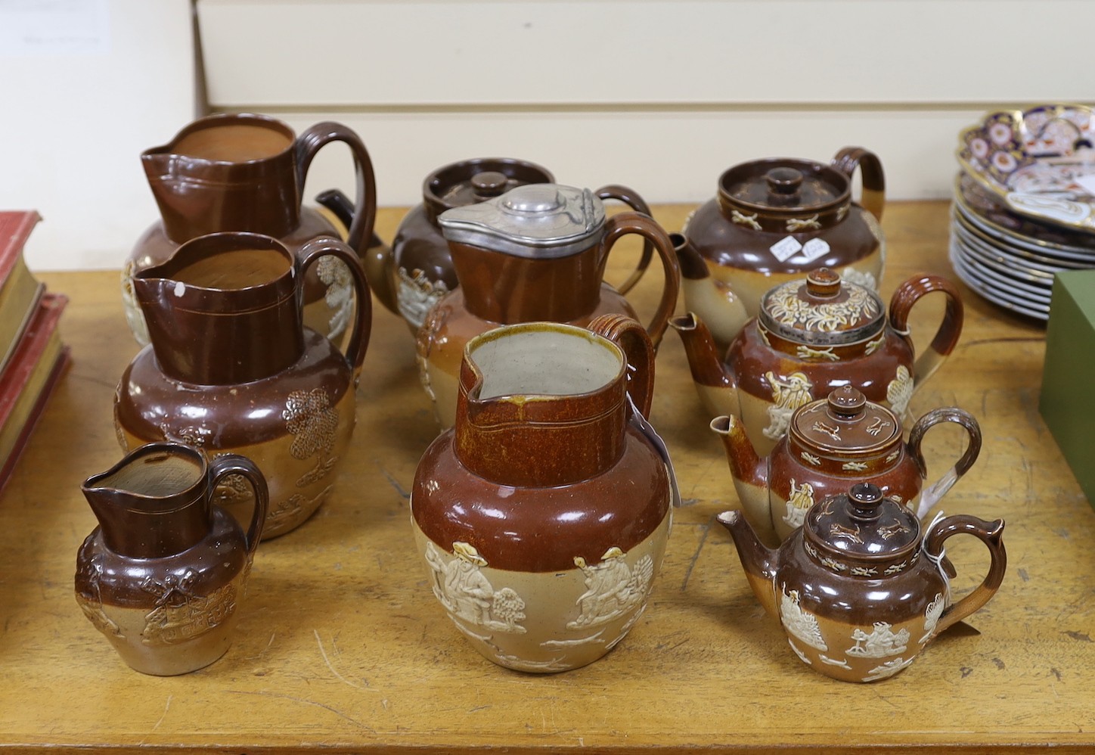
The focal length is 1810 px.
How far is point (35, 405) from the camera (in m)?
1.280
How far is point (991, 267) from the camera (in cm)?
137.6
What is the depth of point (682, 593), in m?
1.106
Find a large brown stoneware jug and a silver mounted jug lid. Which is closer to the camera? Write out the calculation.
Large brown stoneware jug: at (545, 492), depth ~ 99.1 cm
Silver mounted jug lid: at (529, 220), depth ~ 110.9 cm
Compare the depths: 99.1 < 110.9
Answer: large brown stoneware jug
